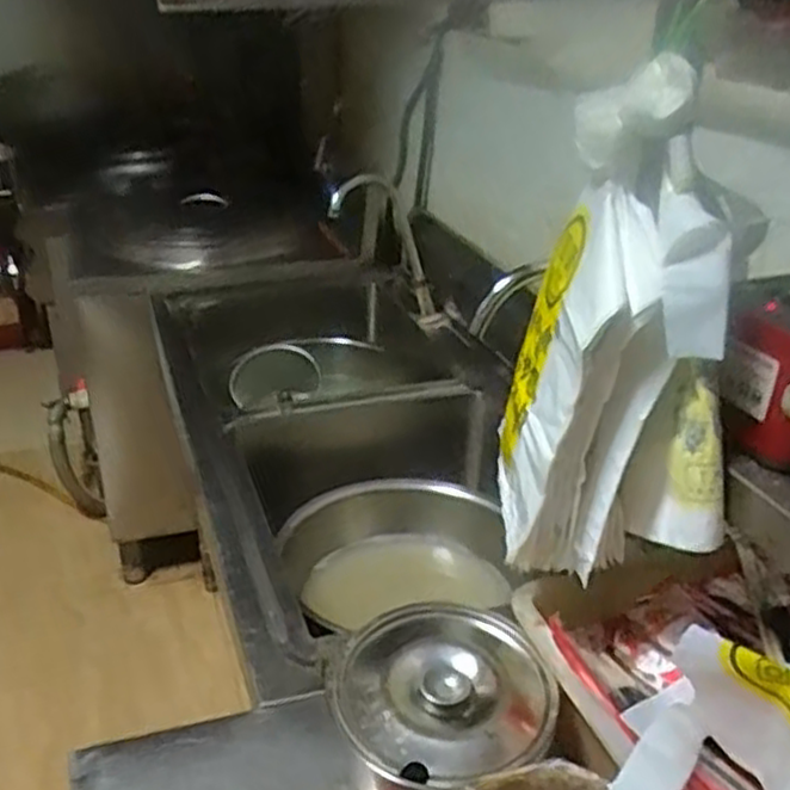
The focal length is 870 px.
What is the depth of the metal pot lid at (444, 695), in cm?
71.0
